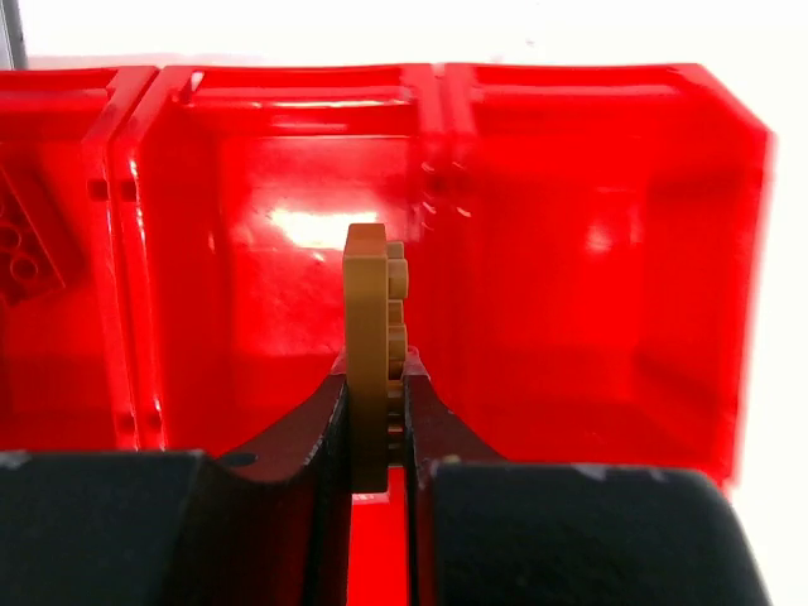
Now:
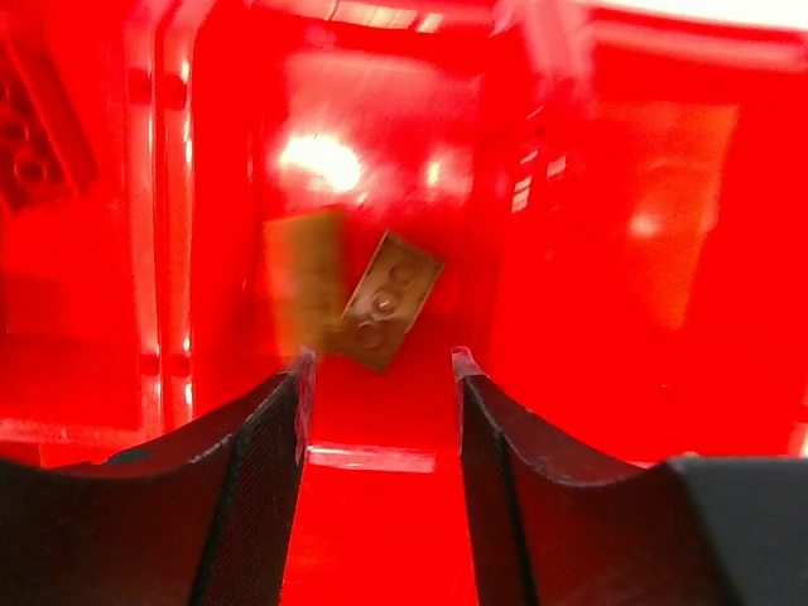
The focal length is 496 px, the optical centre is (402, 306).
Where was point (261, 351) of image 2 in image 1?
[242, 405]
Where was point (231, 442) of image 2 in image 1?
on the gripper
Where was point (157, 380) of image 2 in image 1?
[134, 439]
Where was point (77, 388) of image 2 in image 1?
hidden
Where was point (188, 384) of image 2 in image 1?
[162, 439]
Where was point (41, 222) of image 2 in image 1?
[39, 311]
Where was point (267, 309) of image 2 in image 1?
[243, 366]
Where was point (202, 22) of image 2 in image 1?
[147, 130]
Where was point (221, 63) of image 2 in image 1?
[170, 160]
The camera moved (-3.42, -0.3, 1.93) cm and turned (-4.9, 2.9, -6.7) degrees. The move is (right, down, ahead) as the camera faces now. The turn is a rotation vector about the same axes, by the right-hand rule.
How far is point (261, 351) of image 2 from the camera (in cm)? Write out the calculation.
Match in image 1: (242, 405)
Lens distortion: small
Without the rotation = (242, 405) rotated by (4.9, -2.9, 6.7) degrees = (208, 342)
Disparity in x = 208 - 261 = -53 px
Pixels from centre = 208 - 402 = -194 px
Depth = (focal length · move right - pixels from centre · move ahead) / disparity = (496 · (-3.42) - (-194) · 1.93) / (-53) = (-1696.32 - (-374.42)) / (-53) = -1321.9 / (-53) = 24.9 cm
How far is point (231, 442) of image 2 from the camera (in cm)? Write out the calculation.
Match in image 1: it moves with the camera, so can't triangulate
Estimated depth ≈ 8.5 cm
